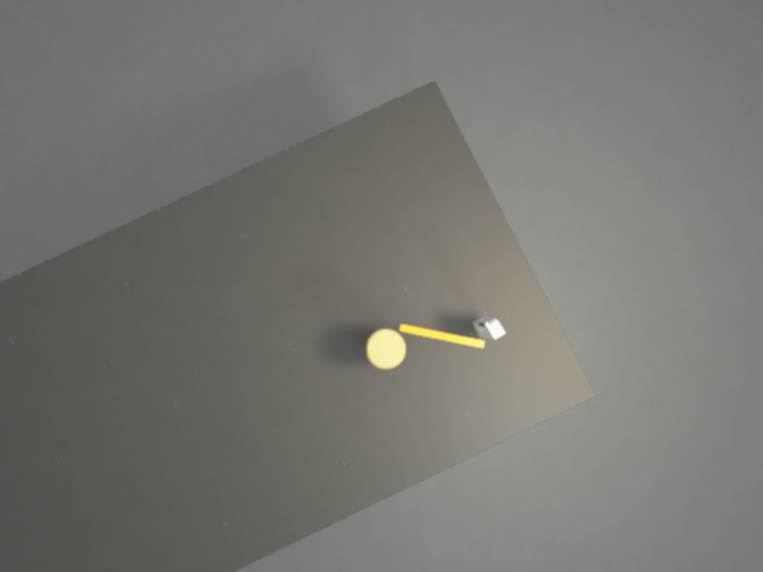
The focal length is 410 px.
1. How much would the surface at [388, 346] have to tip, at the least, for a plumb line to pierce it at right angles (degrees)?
0
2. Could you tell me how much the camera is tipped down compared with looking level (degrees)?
85
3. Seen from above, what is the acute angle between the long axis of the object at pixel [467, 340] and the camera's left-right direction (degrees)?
11
